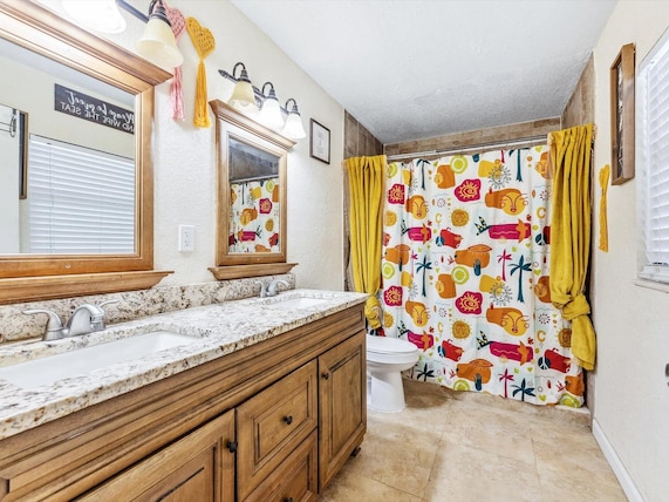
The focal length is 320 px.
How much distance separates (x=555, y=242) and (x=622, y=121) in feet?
2.63

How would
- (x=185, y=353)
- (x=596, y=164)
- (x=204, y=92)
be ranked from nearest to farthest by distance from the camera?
1. (x=185, y=353)
2. (x=204, y=92)
3. (x=596, y=164)

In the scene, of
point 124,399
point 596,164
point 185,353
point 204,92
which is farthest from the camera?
point 596,164

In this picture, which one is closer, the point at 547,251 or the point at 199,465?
the point at 199,465

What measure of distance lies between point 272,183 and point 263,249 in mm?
385

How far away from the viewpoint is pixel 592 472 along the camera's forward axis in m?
1.54

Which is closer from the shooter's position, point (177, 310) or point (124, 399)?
point (124, 399)

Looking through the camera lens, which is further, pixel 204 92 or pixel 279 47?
pixel 279 47

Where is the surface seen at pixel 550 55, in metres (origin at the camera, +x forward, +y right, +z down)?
(1.92, 1.30, -1.18)

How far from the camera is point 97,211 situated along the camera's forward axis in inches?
43.5

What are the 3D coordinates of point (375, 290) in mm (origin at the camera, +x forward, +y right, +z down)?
(2559, 327, 313)

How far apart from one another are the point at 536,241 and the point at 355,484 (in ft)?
5.85

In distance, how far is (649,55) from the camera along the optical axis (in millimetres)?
1201

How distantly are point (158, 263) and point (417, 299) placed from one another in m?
1.77

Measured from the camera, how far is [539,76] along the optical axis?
2142 millimetres

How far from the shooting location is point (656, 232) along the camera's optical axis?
120cm

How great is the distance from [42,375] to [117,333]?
20 cm

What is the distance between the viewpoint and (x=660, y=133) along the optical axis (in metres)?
1.18

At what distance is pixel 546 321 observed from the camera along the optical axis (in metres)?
2.07

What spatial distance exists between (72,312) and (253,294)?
801 mm

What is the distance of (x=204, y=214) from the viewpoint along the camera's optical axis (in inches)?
58.3

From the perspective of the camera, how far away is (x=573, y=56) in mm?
1922

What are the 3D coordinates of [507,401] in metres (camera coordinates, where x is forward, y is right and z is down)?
(2.15, 1.17, 1.01)
